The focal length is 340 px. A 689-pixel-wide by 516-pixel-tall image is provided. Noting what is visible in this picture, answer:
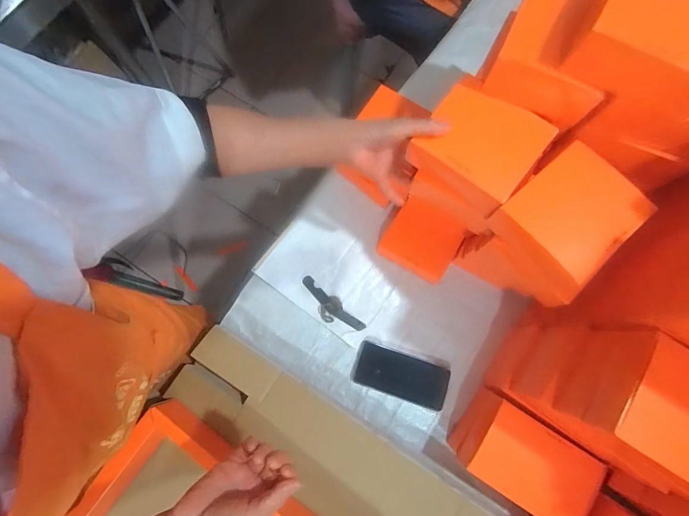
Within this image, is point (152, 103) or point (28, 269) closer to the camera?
point (28, 269)

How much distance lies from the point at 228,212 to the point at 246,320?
0.838m

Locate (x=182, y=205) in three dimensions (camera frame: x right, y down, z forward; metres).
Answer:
(-0.639, -0.208, 1.343)

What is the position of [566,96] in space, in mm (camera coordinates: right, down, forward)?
(237, -173, 362)

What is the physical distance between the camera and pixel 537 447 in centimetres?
49.1

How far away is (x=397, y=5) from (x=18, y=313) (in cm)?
102.0

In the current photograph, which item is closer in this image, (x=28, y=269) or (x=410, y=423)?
(x=28, y=269)

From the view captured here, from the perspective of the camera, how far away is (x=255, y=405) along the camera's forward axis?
0.560 m

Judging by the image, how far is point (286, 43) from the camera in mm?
1651

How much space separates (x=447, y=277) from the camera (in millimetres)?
641

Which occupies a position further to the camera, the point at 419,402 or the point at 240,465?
the point at 419,402

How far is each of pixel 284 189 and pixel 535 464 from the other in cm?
117.2

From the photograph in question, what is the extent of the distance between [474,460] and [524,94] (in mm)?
489

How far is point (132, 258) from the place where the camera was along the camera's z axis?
1293 millimetres

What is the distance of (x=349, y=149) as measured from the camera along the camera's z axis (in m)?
0.382

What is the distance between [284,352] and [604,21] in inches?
24.54

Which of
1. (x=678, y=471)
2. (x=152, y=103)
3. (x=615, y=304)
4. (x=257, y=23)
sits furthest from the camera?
(x=257, y=23)

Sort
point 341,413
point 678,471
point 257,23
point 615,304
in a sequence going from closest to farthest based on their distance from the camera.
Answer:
point 678,471
point 615,304
point 341,413
point 257,23

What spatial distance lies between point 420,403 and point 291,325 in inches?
10.56

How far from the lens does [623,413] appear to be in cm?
32.1

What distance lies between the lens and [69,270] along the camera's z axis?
0.192 metres

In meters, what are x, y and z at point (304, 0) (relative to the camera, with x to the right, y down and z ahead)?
(-0.177, -1.156, 1.522)

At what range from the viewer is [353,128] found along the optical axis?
0.374 metres
